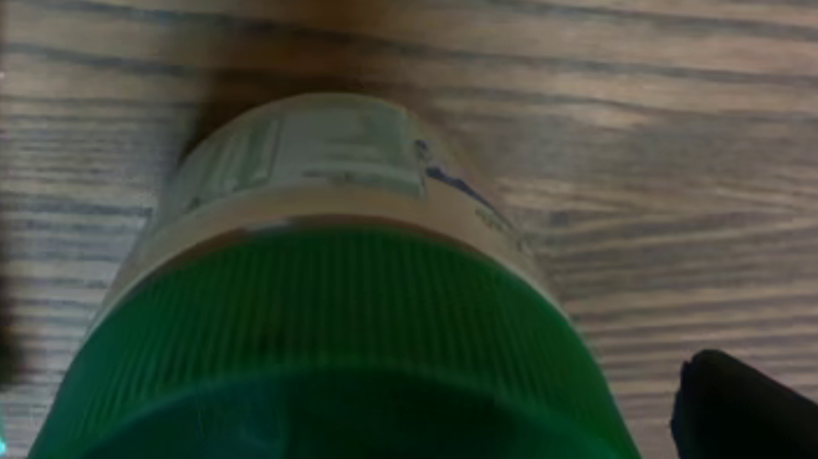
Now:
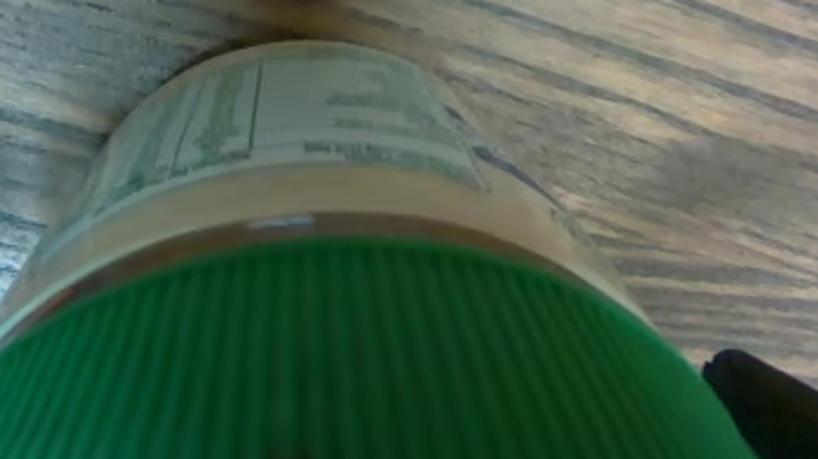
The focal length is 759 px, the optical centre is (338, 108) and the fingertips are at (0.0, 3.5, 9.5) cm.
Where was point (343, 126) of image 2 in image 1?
[332, 159]
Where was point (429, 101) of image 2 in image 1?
[402, 137]
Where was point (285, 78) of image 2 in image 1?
[298, 125]
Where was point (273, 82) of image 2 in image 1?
[290, 129]
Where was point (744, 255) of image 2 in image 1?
[725, 203]
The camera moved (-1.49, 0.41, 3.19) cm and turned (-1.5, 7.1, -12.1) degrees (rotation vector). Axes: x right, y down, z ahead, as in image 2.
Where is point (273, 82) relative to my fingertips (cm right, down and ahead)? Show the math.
Match in image 1: (290, 129)
Lens distortion: small
Without the rotation = (290, 129) rotated by (1.5, -7.1, 12.1) degrees = (194, 89)
Disparity in x = 194 − 273 = -79 px
Pixels from centre = 194 − 338 = -144 px
Depth = (focal length × move right − pixels from centre × move ahead) ÷ disparity = (759 × (-1.49) − (-144) × 3.19) ÷ (-79) = (-1130.91 − (-459.36)) ÷ (-79) = -671.55 ÷ (-79) = 8.5 cm
Right of the camera = (x − centre x) × depth ÷ focal length = (273 − 338) × 8.5 ÷ 759 = -0.7 cm
Down from the camera = (y − centre y) × depth ÷ focal length = (82 − 108) × 8.5 ÷ 759 = -0.3 cm
From the fingertips = (right, down, depth) − fingertips = (-0.7, -0.3, 8.5) − (0.0, 3.5, 9.5) = (-0.7, -3.8, -1.0) cm
Between the fingers? no
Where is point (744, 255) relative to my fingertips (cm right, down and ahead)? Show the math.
Match in image 1: (725, 203)
Lens distortion: small
Without the rotation = (725, 203) rotated by (1.5, -7.1, 12.1) degrees = (588, 244)
Disparity in x = 588 − 744 = -156 px
Pixels from centre = 588 − 338 = 250 px
Depth = (focal length × move right − pixels from centre × move ahead) ÷ disparity = (759 × (-1.49) − 250 × 3.19) ÷ (-156) = (-1130.91 − 797.5) ÷ (-156) = -1928.41 ÷ (-156) = 12.4 cm
Right of the camera = (x − centre x) × depth ÷ focal length = (744 − 338) × 12.4 ÷ 759 = 6.6 cm
Down from the camera = (y − centre y) × depth ÷ focal length = (255 − 108) × 12.4 ÷ 759 = 2.4 cm
From the fingertips = (right, down, depth) − fingertips = (6.6, 2.4, 12.4) − (0.0, 3.5, 9.5) = (6.6, -1.1, 2.9) cm
Between the fingers? no
